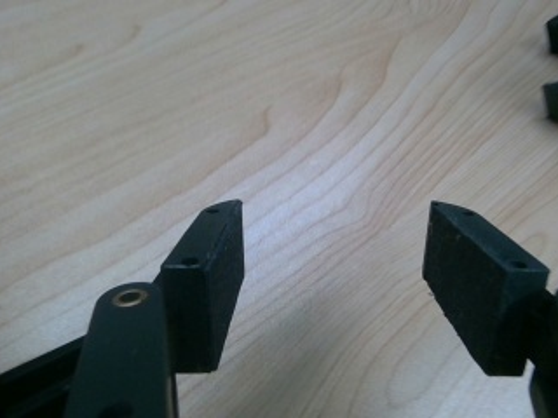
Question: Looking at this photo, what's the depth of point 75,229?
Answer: about 14.8 cm

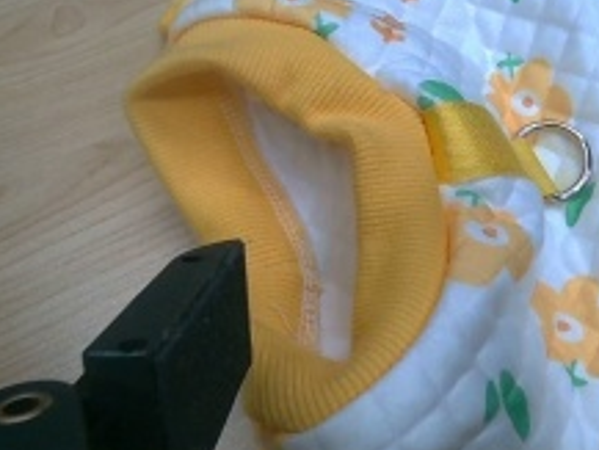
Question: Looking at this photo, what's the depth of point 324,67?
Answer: about 14.6 cm

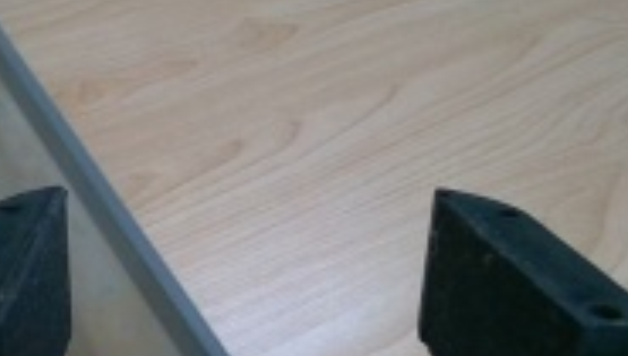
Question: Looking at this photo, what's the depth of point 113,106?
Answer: about 33.0 cm

